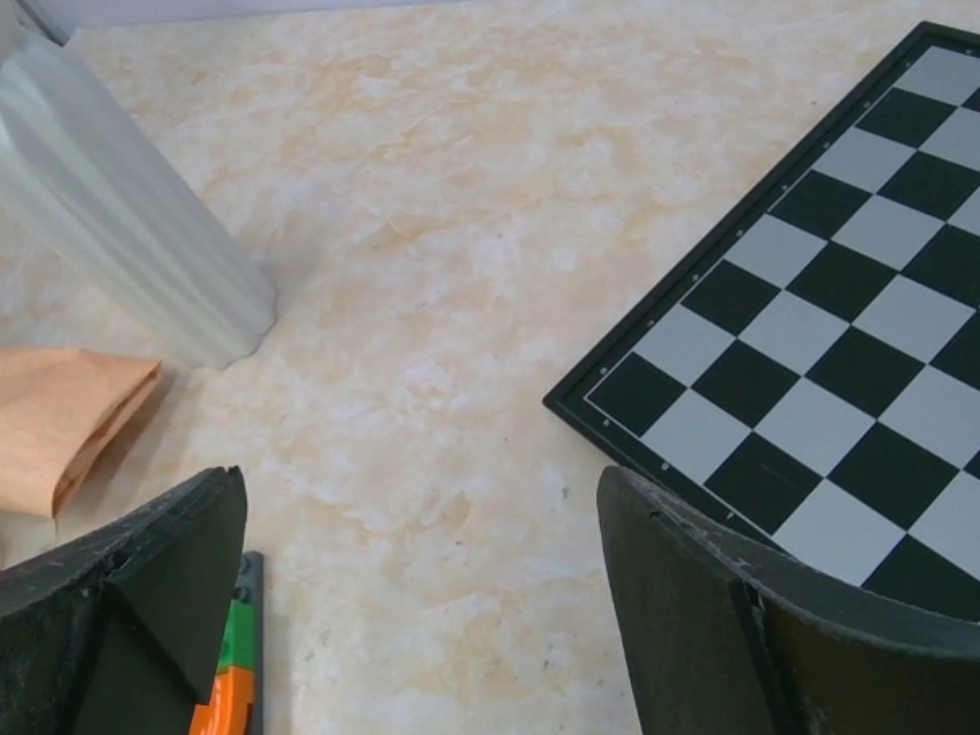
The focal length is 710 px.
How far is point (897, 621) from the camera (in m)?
0.072
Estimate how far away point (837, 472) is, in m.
0.298
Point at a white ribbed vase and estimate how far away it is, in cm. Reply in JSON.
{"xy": [39, 134], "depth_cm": 32.1}
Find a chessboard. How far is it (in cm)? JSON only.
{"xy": [857, 378], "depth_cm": 31.5}
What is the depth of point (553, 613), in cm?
32.9
